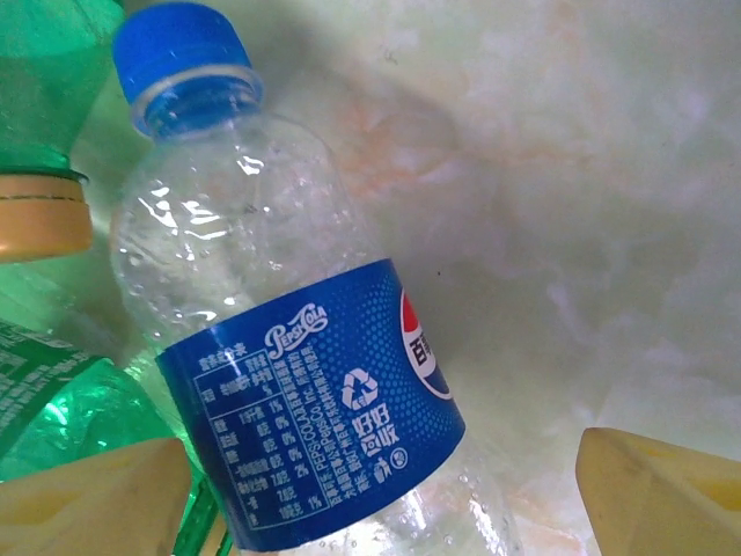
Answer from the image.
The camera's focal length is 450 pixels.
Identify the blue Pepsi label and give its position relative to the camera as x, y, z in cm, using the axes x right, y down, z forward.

(-1.1, 2.1, 7.9)

